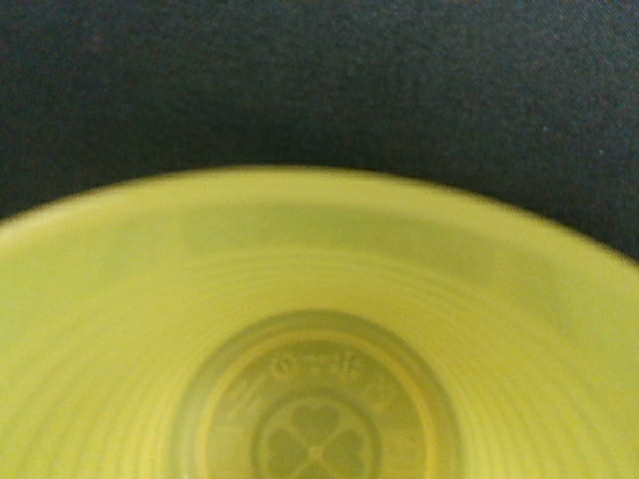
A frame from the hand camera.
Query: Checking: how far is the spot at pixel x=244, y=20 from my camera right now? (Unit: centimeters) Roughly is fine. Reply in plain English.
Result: The spot at pixel x=244, y=20 appears at a camera distance of 12 cm.
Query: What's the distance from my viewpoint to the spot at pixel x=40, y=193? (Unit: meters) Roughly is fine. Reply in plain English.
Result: From the lens, the spot at pixel x=40, y=193 is about 0.12 m away.
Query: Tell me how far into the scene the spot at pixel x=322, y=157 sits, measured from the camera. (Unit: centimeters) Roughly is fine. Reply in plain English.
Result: Measured from the camera, the spot at pixel x=322, y=157 is 12 cm away.
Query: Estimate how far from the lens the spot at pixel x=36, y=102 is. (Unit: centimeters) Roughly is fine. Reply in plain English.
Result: Along the camera's viewing axis, the spot at pixel x=36, y=102 is 12 cm out.
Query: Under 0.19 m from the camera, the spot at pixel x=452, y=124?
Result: yes
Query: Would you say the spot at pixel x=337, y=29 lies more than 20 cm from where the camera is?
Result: no
